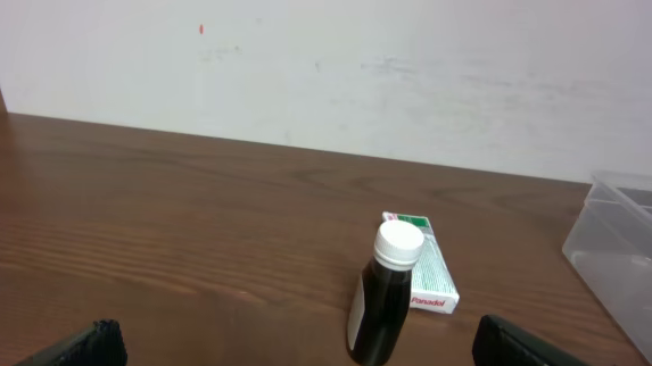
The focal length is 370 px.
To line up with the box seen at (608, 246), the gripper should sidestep right.
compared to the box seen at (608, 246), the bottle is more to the left in this shot.
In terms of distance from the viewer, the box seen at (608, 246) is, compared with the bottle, farther.
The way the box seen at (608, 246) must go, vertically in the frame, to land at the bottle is down.
